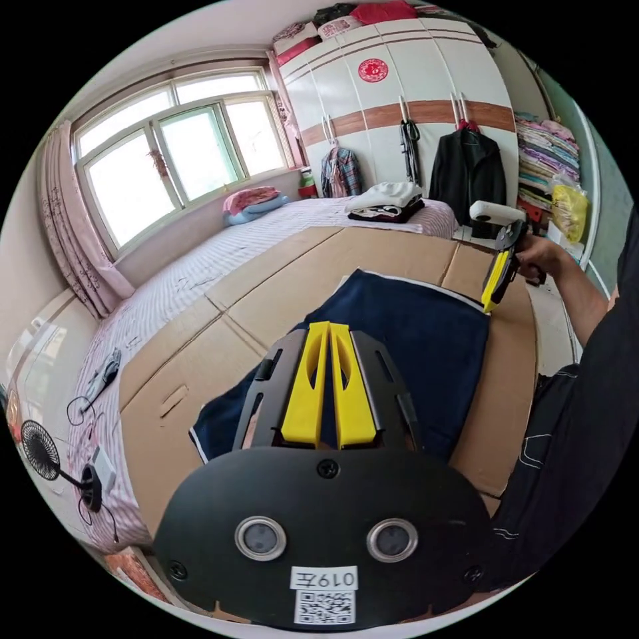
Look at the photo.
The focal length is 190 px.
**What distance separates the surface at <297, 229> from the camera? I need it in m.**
1.53 m

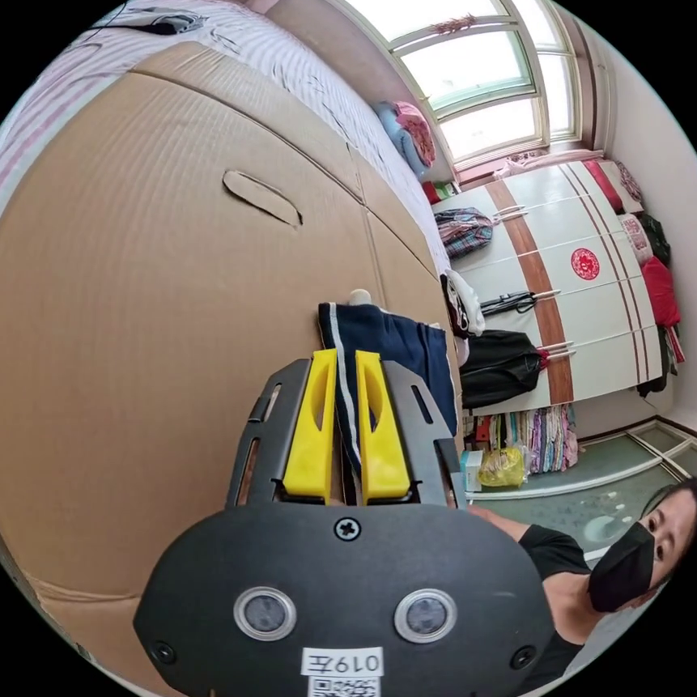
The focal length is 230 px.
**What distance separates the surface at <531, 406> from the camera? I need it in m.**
2.52 m

